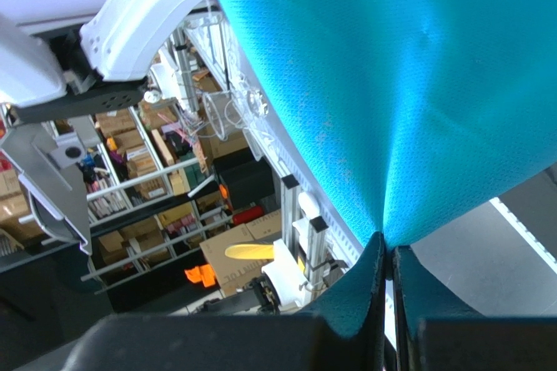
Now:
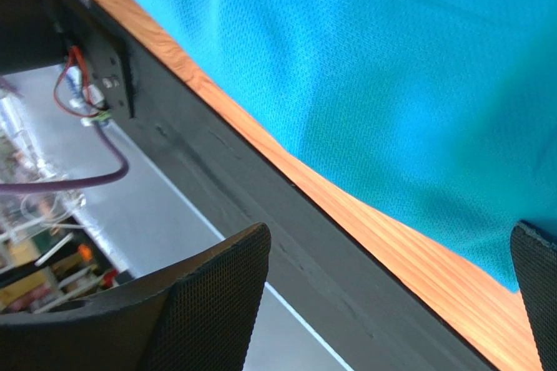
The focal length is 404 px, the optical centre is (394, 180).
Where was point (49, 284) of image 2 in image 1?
[196, 213]
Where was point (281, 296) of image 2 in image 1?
hidden
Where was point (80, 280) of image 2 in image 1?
[218, 214]
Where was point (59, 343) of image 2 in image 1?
on the gripper
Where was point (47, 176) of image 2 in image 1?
[237, 92]
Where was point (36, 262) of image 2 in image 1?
[188, 193]
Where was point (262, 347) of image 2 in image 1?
hidden
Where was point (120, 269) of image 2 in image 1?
[285, 173]
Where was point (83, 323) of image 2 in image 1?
on the gripper
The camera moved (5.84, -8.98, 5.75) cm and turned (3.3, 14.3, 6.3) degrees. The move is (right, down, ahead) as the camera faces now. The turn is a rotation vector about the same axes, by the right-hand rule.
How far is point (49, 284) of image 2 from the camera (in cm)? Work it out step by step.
Same point in image 1: (196, 213)
Lens distortion: small
Corrected for the turn = (196, 213) rotated by (-3.3, -14.3, -6.3) degrees = (55, 277)
Parallax in y = 277 - 284 = -7 px, too small to triangulate
Depth by eye ≈ 478.7 cm
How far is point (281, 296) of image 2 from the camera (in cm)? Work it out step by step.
Same point in image 1: hidden, so can't triangulate
Depth by eye ≈ 32.1 cm
